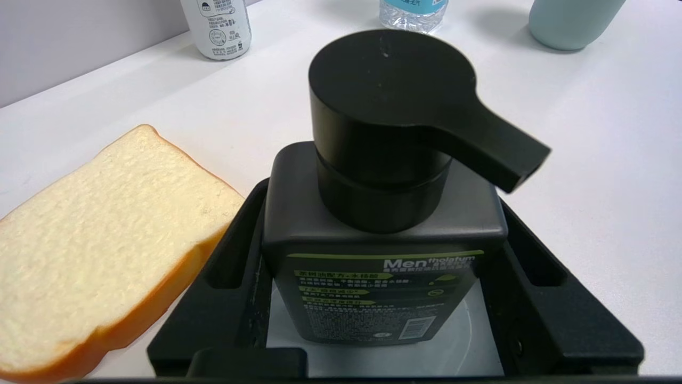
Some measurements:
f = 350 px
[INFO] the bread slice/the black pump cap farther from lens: The bread slice
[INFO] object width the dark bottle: 0.067 m
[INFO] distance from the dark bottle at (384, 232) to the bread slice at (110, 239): 0.162 m
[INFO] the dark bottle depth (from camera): 0.087 m
